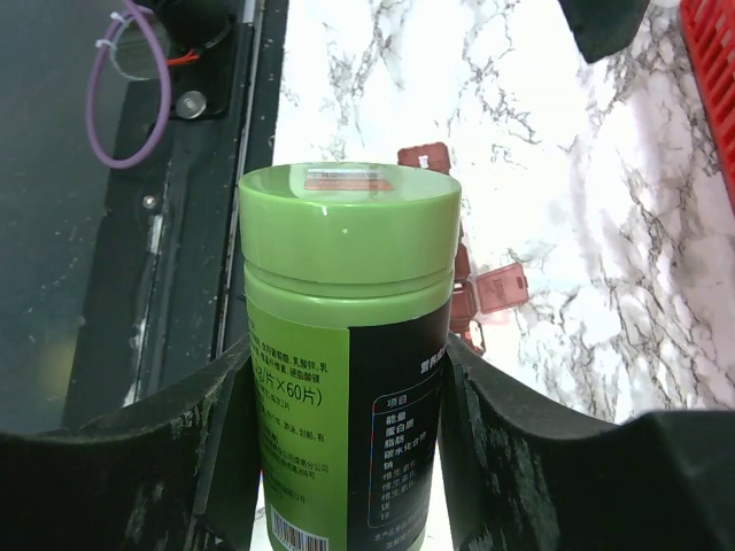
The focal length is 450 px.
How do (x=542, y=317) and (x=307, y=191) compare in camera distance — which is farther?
(x=542, y=317)

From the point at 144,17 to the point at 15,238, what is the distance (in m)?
0.24

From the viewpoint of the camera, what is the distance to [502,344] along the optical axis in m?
0.33

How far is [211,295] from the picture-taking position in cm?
37.9

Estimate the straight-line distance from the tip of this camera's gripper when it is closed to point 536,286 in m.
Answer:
0.23

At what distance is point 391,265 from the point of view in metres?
0.08

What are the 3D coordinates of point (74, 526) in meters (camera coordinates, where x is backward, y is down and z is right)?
(-0.052, 0.029, -0.034)

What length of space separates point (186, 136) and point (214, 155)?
0.122ft

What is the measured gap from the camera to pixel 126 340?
37.5 centimetres

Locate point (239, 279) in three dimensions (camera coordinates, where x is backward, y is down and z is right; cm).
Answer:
(-38.3, 0.1, -11.1)

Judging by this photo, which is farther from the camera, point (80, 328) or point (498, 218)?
point (80, 328)

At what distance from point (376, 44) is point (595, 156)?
221 millimetres

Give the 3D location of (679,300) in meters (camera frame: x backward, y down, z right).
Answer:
(-0.318, 0.016, 0.220)

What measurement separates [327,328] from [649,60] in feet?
1.37

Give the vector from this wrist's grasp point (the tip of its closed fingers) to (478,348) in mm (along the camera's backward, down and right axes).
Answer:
(-183, 32, 85)

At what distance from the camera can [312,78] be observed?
1.377 feet

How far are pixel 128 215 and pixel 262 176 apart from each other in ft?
1.20

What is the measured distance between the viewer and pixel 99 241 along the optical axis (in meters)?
0.41

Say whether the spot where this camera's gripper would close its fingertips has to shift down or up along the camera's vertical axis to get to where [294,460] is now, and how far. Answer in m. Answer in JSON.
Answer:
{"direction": "down", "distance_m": 0.022}

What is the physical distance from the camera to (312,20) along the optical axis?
17.27 inches

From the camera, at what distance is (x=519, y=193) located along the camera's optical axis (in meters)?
0.36

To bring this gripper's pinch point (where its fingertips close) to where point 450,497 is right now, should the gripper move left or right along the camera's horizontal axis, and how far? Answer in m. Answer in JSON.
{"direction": "right", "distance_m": 0.026}

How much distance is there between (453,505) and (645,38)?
0.43 meters

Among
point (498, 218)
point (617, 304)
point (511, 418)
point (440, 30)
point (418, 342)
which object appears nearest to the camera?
point (511, 418)

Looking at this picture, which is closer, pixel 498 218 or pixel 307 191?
pixel 307 191

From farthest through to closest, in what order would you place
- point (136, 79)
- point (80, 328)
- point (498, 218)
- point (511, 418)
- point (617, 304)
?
point (136, 79), point (80, 328), point (498, 218), point (617, 304), point (511, 418)

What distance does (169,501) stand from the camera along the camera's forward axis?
68 mm
